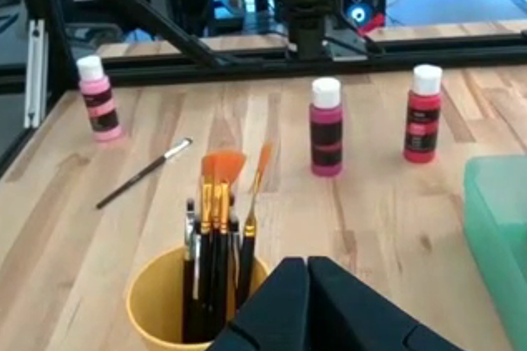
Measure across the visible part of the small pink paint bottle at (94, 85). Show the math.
Actual size: about 10.0 cm
Edges: (86, 56), (110, 139)
Size in the image = sqrt((110 - 86)^2 + (139 - 56)^2) = 86 px
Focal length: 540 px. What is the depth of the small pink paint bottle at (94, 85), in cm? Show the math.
Depth = focal length * actual size / size in the image = 540 * 10.0 / 86 = 62.8 cm
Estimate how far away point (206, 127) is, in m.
0.671
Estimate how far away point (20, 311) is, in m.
0.436
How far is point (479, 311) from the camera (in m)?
0.403
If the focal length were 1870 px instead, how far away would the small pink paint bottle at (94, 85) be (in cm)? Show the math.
Depth = focal length * actual size / size in the image = 1870 * 10.0 / 86 = 217.4 cm
